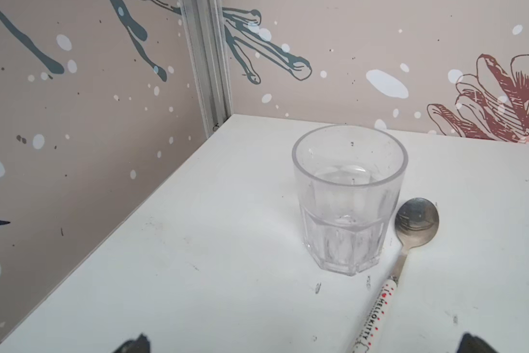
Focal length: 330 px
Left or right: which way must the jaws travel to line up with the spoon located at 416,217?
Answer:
right
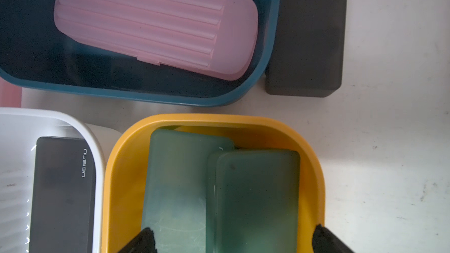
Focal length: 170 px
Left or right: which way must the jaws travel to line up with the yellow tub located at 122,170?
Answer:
left
